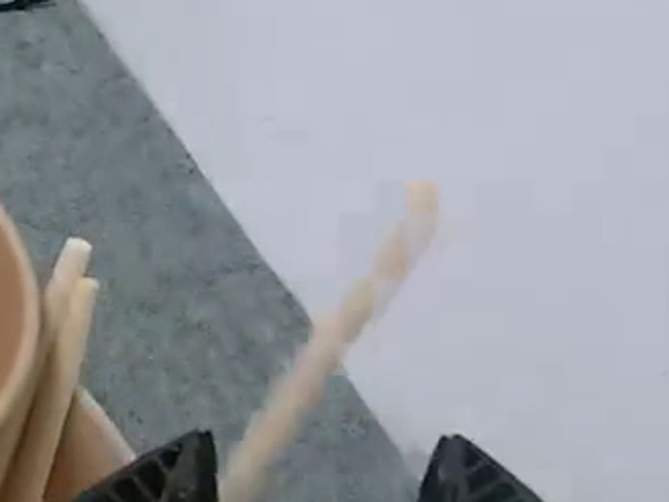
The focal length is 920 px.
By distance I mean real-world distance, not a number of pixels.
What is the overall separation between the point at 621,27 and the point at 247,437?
0.691ft

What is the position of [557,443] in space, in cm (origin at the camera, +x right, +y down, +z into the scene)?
(9.3, 8.0, 38.6)

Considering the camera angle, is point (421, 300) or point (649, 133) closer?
point (649, 133)

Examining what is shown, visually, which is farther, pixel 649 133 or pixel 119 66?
pixel 119 66

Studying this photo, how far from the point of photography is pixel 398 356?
42.7 centimetres

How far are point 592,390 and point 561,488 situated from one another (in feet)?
0.154

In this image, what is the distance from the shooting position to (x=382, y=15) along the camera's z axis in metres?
0.401

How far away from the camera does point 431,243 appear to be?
0.406 m

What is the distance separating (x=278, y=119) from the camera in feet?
1.464

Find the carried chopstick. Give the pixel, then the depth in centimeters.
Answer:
(337, 323), 43.8 centimeters

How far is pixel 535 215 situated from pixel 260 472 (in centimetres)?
15.1

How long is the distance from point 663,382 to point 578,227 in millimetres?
67

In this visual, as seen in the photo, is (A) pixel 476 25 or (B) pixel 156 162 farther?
(B) pixel 156 162

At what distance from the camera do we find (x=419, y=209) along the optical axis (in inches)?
15.94

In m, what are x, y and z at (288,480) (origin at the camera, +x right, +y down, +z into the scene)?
(-0.018, 0.093, 0.368)

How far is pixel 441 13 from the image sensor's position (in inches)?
15.10

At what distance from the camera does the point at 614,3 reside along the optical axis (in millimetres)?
341

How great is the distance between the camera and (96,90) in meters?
0.452
